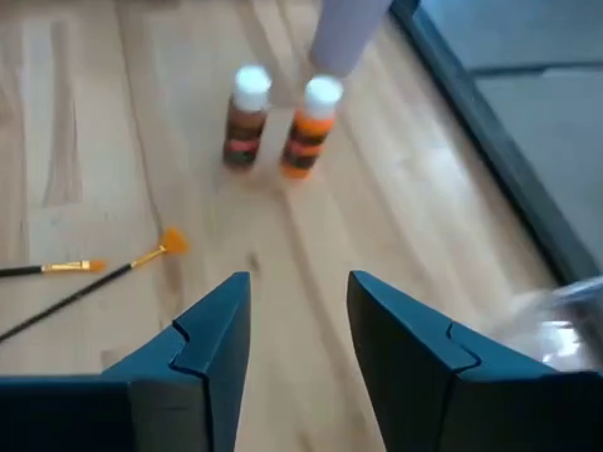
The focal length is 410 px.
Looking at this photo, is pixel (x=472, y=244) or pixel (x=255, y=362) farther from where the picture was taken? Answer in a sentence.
Pixel (x=472, y=244) is further.

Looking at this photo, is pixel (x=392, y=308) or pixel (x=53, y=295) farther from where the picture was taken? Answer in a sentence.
Pixel (x=53, y=295) is further.

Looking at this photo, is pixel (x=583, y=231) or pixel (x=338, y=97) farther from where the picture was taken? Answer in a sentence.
Pixel (x=583, y=231) is further.

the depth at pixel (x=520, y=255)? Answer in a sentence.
Pixel (x=520, y=255) sits about 16.3 inches away.

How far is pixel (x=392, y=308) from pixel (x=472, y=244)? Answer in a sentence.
The distance is about 13.9 inches.

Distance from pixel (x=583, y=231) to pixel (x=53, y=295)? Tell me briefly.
Roughly 72.8 inches.

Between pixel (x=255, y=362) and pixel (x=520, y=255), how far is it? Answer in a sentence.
I'd say 11.1 inches.

